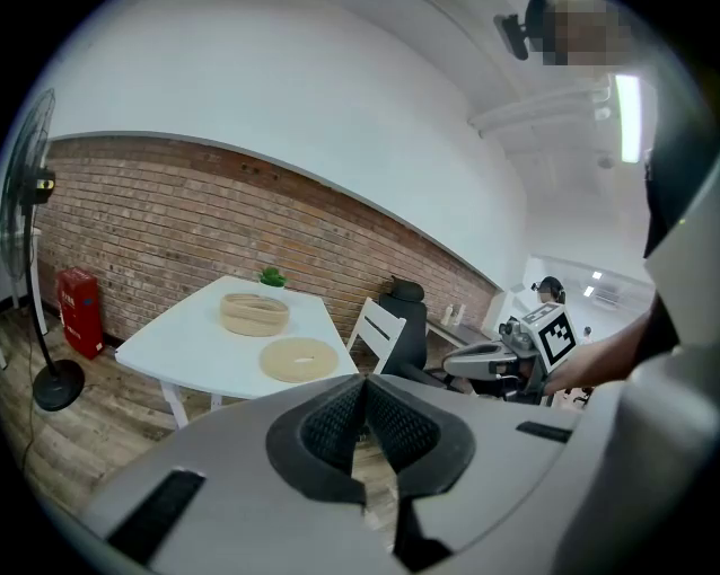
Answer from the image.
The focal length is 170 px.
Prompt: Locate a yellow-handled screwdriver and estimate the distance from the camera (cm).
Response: Not visible

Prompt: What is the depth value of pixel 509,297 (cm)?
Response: Approximately 212.3 cm

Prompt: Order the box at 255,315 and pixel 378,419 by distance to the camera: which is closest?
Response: Pixel 378,419

